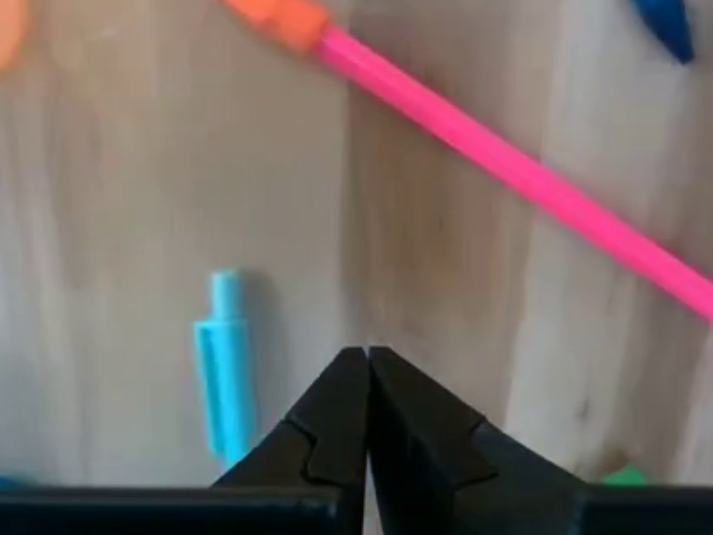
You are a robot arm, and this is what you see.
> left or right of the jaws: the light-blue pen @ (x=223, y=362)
left
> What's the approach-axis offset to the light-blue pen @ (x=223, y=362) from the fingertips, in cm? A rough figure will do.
3 cm
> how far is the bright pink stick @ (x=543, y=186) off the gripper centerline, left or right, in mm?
right 37 mm
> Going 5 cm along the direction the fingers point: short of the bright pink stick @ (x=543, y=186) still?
no
